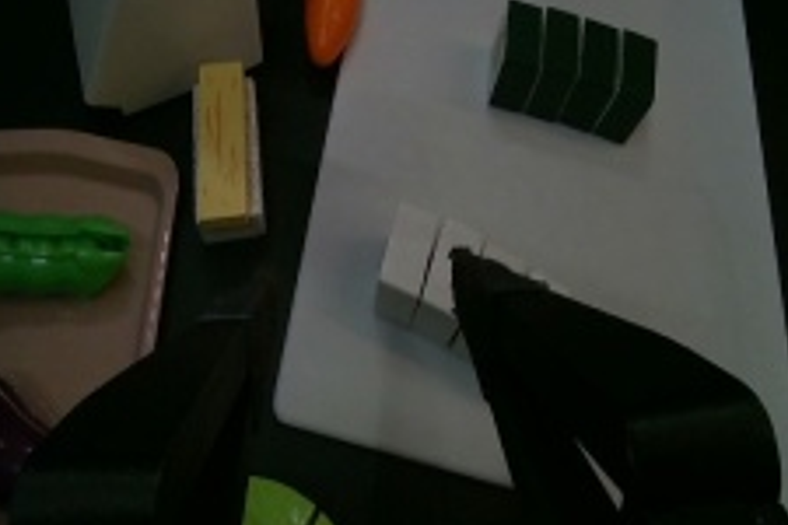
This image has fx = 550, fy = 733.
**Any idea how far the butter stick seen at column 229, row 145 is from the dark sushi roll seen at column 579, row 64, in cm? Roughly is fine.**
21 cm

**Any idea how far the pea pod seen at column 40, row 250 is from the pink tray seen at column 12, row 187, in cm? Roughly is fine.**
6 cm

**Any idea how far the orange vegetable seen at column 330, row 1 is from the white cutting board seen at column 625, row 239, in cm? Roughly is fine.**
21 cm

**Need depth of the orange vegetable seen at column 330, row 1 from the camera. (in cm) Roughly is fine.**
35 cm

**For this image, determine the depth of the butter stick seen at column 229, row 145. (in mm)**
311 mm

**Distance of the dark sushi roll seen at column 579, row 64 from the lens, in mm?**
325 mm

